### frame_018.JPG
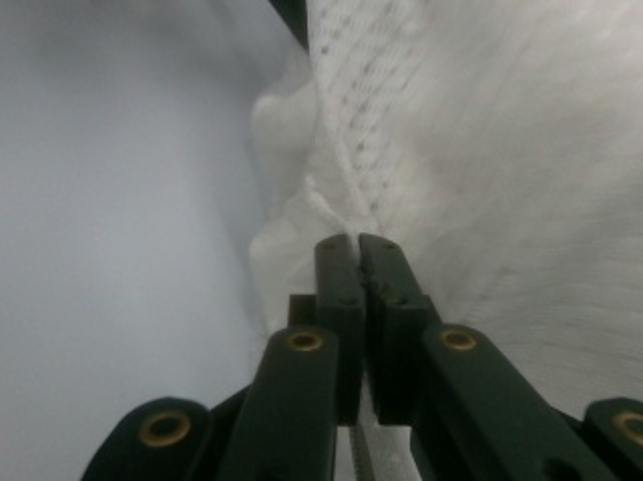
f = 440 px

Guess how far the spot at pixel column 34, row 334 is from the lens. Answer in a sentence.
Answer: Measured from the camera, the spot at pixel column 34, row 334 is 17.7 cm away.
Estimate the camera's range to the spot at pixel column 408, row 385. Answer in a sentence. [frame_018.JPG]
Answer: The depth of the spot at pixel column 408, row 385 is 7.9 cm.
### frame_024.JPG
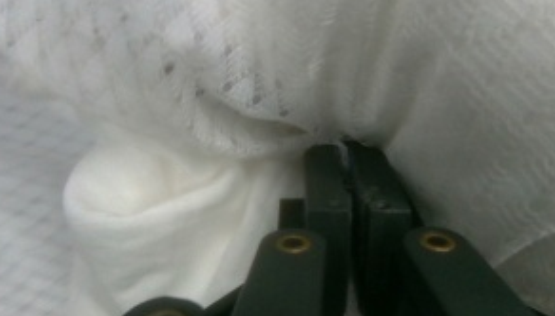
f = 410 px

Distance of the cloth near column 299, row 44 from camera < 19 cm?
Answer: yes
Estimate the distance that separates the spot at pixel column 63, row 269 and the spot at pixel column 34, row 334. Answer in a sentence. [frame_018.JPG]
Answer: From the spot at pixel column 63, row 269 to the spot at pixel column 34, row 334 it is 2.9 cm.
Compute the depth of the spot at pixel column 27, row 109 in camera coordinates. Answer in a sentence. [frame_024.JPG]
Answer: The spot at pixel column 27, row 109 is at a depth of 15.7 cm.
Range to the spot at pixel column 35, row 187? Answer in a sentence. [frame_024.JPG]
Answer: The depth of the spot at pixel column 35, row 187 is 15.5 cm.
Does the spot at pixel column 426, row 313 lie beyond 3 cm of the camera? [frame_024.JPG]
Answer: yes
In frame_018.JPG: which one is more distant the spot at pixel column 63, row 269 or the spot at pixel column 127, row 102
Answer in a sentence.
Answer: Of the spot at pixel column 63, row 269 and the spot at pixel column 127, row 102, the one sitting further away is the spot at pixel column 127, row 102.
